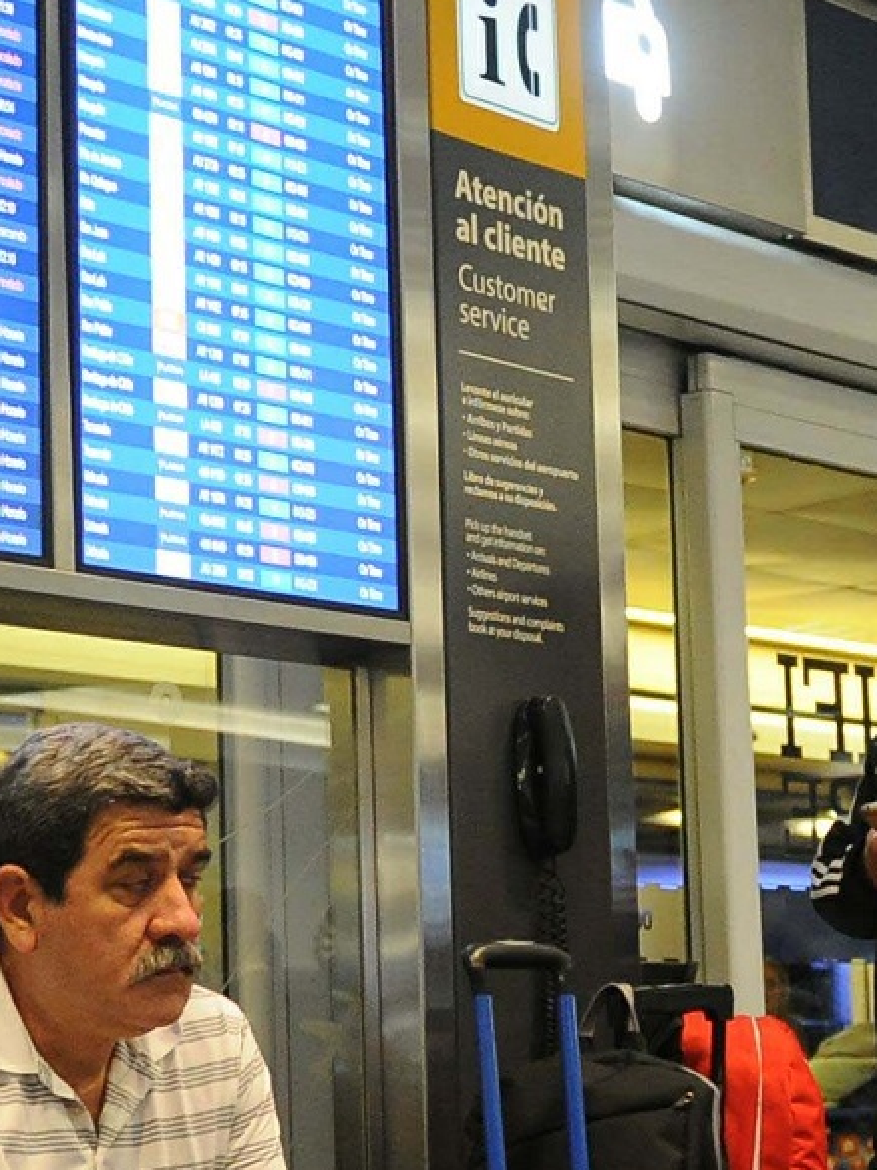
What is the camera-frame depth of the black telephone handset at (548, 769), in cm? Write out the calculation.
Edge pixels: (539, 697), (550, 861)
Actual size parallel to the image plane ≈ 20.9 cm
Apparent size = √((550 − 539)² + (861 − 697)²) = 164 px
Focal length ≈ 2840 px
Depth = focal length × actual size / apparent size = 2840 × 20.9 / 164 = 361.9 cm
